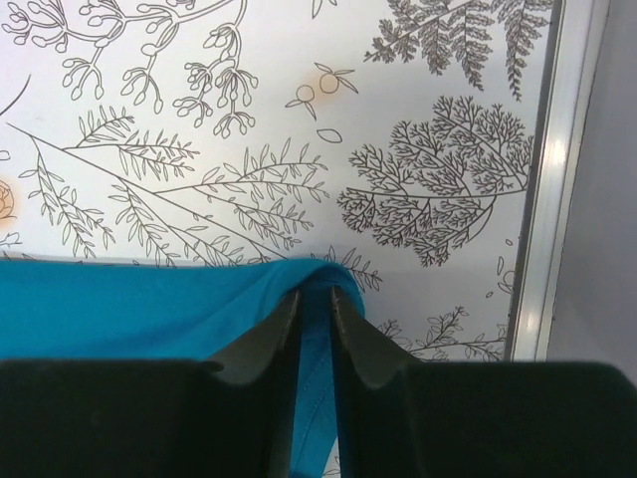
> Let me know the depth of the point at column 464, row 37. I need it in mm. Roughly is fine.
roughly 127 millimetres
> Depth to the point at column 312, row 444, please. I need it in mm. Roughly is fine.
roughly 167 millimetres
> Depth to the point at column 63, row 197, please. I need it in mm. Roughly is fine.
roughly 157 millimetres
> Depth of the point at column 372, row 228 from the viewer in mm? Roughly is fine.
roughly 146 millimetres
